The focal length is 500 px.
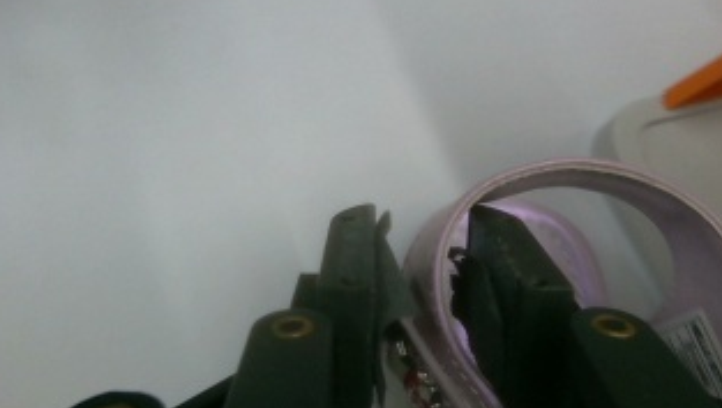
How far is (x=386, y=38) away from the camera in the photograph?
0.18 meters

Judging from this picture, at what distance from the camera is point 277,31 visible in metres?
0.18

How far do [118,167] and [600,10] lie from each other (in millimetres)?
194

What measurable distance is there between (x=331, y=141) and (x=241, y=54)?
45 mm

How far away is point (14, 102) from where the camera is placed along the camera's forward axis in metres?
0.15

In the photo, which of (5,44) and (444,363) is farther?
(5,44)

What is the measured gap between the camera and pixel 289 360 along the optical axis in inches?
2.43

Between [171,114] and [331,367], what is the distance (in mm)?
120

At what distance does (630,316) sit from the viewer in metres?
0.07

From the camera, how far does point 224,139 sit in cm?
15.6

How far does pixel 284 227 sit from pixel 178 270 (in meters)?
0.03

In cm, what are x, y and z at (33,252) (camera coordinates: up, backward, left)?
(-1.3, -13.3, 8.6)

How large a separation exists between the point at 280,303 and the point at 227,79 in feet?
0.25

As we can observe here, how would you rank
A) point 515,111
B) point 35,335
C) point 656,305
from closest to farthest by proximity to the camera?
1. point 35,335
2. point 656,305
3. point 515,111

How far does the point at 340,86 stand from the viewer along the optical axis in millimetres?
171

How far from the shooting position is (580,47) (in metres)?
0.20

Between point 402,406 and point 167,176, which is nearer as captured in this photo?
point 402,406

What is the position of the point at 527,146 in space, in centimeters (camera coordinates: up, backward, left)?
(2.0, -17.0, -5.7)

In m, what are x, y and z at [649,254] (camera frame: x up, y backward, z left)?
(-0.016, -0.155, -0.091)

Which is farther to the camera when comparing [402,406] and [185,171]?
[185,171]

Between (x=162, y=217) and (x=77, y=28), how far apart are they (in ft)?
0.25

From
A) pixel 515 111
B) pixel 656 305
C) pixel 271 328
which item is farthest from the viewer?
pixel 515 111

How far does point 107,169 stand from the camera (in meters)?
0.15
